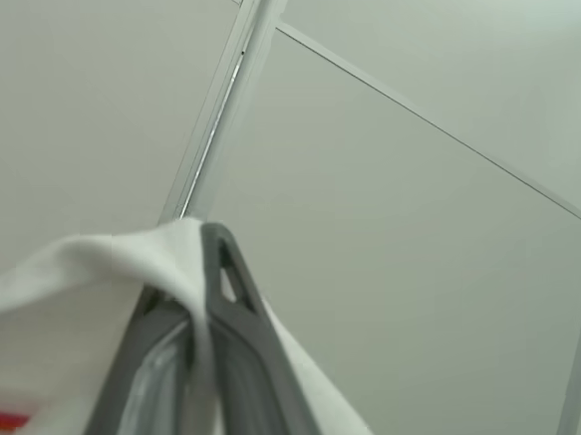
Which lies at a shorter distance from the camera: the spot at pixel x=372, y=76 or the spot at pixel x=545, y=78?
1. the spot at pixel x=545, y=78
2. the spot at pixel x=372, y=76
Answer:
2
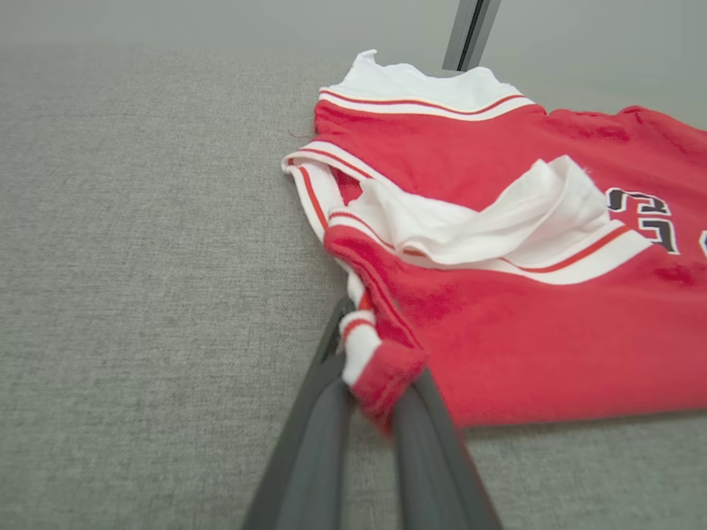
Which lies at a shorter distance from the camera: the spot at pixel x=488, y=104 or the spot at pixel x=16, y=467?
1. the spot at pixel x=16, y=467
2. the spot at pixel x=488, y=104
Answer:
1
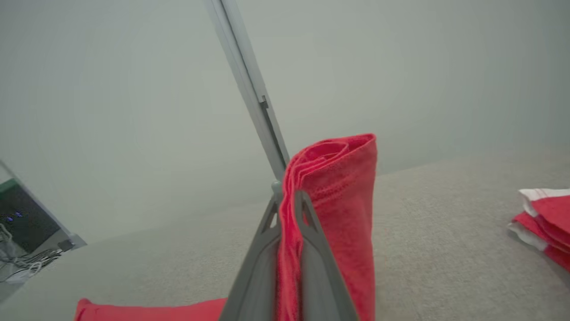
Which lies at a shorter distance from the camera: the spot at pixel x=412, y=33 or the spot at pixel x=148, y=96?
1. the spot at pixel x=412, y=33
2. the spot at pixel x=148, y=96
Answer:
1
